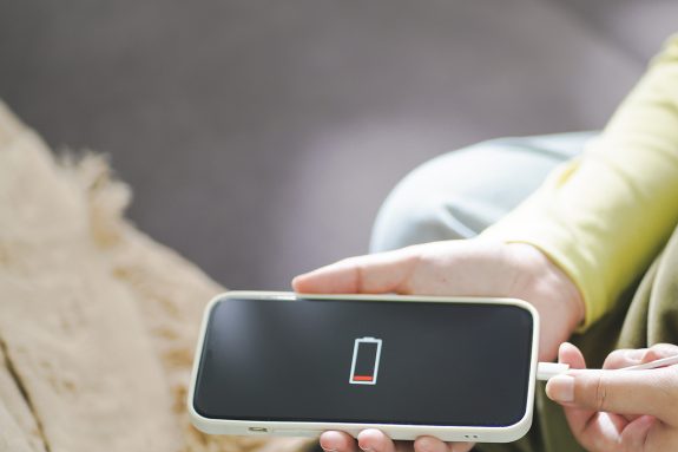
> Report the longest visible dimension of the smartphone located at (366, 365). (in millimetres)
Roughly 152 mm at its longest.
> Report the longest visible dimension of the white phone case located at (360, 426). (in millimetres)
Roughly 147 mm at its longest.
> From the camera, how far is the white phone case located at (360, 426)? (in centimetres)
The depth is 59.1 cm.
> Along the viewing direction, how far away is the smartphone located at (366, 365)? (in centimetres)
It's 60.8 cm away.
